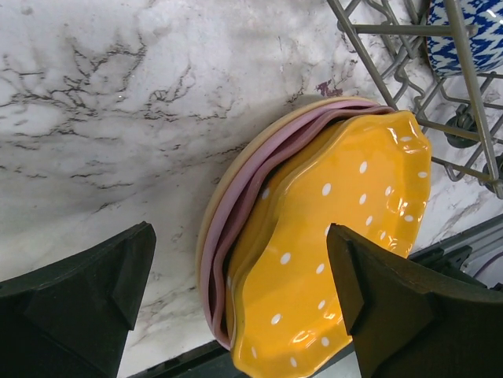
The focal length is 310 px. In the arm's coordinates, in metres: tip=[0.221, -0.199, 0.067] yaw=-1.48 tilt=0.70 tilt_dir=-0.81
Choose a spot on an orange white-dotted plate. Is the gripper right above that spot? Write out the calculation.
Orange white-dotted plate: pixel (364, 183)
Going straight down, the gripper lands at: (231, 223)
Offset right in the image ≈ 0.101 m
Offset up in the image ≈ -0.003 m
Image right, in the arm's axes = (cos(yaw), sin(yaw)) = (cos(-1.48), sin(-1.48)) = (0.091, -0.996)
Image up, in the arm's axes = (-sin(yaw), cos(yaw)) = (0.996, 0.091)
Move = offset right * image right + offset up * image up = 0.101 * (0.091, -0.996) + (-0.003) * (0.996, 0.091) = (0.006, -0.101) m
Goal = tip + move = (0.221, -0.199) + (0.006, -0.101) = (0.227, -0.300) m
Length of the move = sqrt(0.006^2 + (-0.101)^2) = 0.101 m
Lined up (within 0.02 m)? 0.101 >= 0.02, so no
